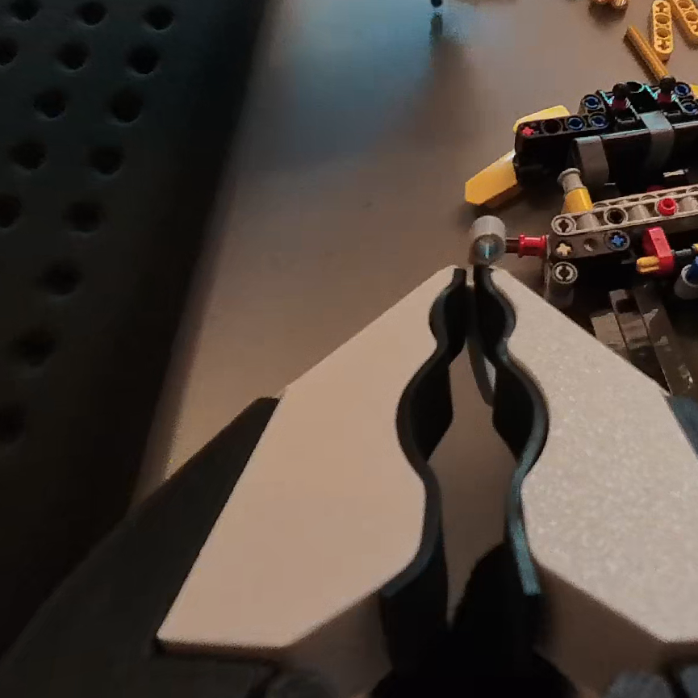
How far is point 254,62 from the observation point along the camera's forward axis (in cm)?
26.4

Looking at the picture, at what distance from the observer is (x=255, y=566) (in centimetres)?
7.5

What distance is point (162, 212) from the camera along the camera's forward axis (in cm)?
21.5

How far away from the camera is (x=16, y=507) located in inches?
6.96

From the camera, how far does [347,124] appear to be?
0.800 ft

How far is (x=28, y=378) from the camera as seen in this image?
0.191 meters

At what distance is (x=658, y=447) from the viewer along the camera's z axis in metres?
0.080

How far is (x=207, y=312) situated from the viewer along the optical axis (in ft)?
0.711
